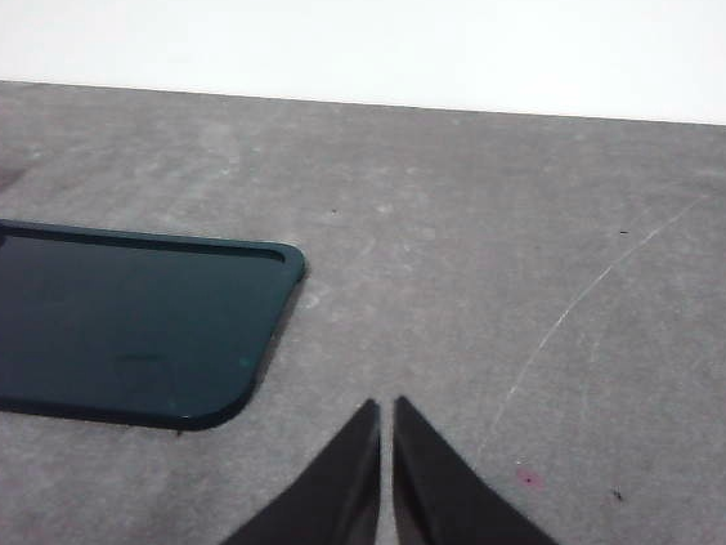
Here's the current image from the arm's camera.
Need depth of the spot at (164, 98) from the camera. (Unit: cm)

70.1

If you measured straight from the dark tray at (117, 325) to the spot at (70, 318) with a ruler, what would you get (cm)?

2.9

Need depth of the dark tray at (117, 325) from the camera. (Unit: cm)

33.3

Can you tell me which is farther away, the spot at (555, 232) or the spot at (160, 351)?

spot at (555, 232)

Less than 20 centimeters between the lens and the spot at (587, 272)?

No.

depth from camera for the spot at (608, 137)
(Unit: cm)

62.2

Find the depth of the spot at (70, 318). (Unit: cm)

33.8

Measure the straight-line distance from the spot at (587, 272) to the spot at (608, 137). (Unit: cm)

29.4

